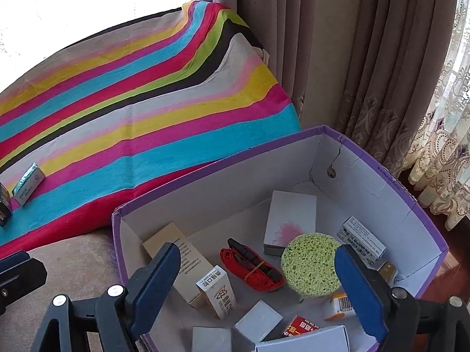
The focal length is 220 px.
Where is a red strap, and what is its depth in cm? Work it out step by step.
Position in the image: (251, 269)
Edges: (241, 280), (260, 256)
Apparent size = √((260 - 241)² + (280 - 256)²) = 31 px
True size ≈ 3.3 cm
Depth = focal length × true size / apparent size = 220 × 3.3 / 31 = 23.4 cm
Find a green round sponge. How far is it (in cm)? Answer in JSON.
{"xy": [310, 269], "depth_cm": 22.6}
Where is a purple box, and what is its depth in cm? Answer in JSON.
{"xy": [397, 183], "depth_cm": 23.2}
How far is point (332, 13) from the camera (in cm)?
53.1
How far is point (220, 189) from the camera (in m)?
0.279
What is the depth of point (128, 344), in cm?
4.4
